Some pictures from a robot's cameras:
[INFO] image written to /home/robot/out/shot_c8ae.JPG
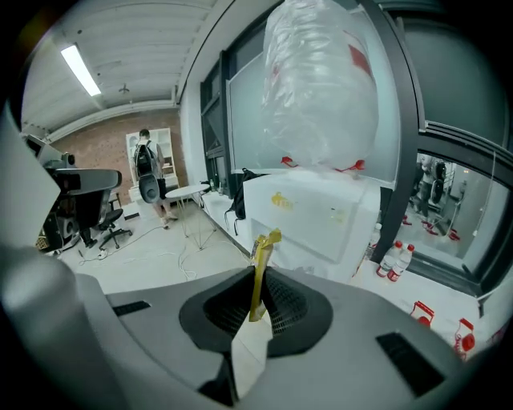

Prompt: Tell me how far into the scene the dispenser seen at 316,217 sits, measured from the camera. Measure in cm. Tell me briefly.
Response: Somewhere near 19.7 cm.

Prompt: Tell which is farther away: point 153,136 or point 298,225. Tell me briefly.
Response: Point 153,136.

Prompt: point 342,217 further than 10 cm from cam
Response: Yep.

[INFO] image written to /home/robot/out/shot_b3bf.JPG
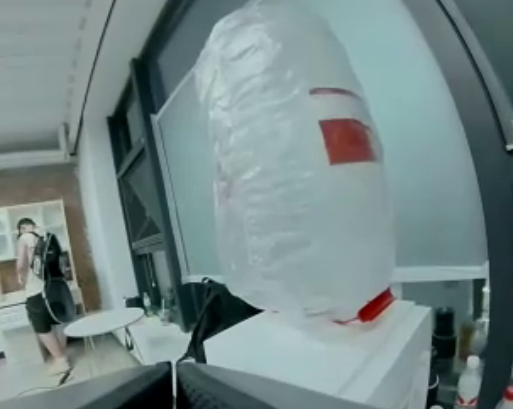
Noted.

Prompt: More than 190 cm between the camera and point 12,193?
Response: Yep.

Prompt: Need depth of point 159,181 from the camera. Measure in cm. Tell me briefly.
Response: Roughly 189.4 cm.

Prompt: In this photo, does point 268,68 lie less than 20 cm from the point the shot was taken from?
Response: Nope.

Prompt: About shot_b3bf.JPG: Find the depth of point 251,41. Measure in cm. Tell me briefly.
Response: Somewhere near 36.5 cm.

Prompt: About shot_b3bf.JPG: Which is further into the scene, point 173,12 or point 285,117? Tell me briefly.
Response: Point 173,12 is farther.

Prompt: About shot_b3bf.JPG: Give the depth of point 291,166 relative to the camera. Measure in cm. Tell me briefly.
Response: I'd say 35.0 cm.

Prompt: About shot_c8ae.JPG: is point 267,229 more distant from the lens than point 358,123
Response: Yep.

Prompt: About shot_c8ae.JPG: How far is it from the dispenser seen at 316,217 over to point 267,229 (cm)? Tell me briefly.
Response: Straight line: 14.9 cm.

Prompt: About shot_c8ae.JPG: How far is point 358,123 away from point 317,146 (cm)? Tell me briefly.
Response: 8.2 cm

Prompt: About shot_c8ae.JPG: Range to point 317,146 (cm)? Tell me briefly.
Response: It's about 19.2 cm away.

